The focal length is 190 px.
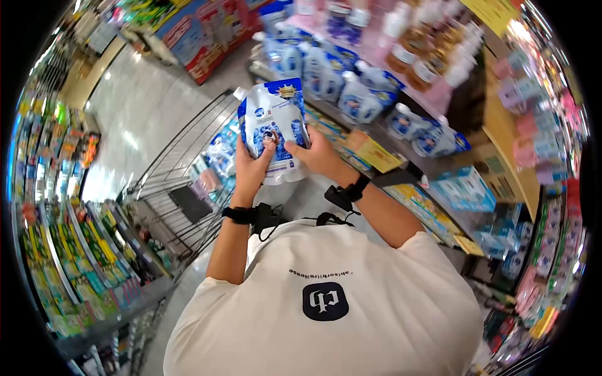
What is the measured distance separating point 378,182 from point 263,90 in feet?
2.561

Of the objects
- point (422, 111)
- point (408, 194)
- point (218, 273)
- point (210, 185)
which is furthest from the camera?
point (210, 185)

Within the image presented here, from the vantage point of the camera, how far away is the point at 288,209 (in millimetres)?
1441

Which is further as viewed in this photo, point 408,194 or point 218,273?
point 408,194

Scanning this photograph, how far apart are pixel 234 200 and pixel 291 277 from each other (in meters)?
0.213

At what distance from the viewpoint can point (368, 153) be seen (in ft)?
2.357

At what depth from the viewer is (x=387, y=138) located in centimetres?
63.4

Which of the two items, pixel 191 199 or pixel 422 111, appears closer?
pixel 422 111

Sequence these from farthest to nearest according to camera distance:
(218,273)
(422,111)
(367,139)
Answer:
(367,139), (422,111), (218,273)

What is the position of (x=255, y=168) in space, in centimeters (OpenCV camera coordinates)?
(-9.4, -3.8, 39.2)

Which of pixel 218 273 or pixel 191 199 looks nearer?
pixel 218 273

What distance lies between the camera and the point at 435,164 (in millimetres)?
604

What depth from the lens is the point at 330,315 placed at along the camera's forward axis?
0.605ft

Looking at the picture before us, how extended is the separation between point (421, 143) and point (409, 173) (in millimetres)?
123

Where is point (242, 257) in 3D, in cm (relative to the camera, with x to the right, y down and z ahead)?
(-13.4, 16.5, 41.0)

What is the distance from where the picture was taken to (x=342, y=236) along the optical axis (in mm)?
378

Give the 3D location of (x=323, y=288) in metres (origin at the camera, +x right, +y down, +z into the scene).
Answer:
(0.031, 0.144, 0.242)

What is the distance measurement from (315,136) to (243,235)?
0.872ft

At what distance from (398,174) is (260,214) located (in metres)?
0.582

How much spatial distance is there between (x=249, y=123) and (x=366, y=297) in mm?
381

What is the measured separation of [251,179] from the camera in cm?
39.4

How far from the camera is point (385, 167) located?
2.308ft

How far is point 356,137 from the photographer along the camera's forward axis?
67.7 centimetres
